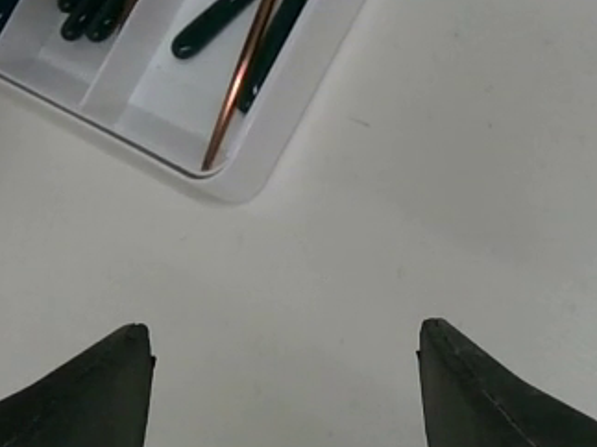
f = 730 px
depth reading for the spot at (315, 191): 38.0 cm
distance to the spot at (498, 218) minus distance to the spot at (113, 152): -8.7 cm
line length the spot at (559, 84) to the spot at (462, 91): 4.6 cm
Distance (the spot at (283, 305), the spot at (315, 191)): 6.1 cm
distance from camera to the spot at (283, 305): 37.1 cm
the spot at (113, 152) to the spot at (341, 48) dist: 14.5 cm
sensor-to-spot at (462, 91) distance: 36.4 cm
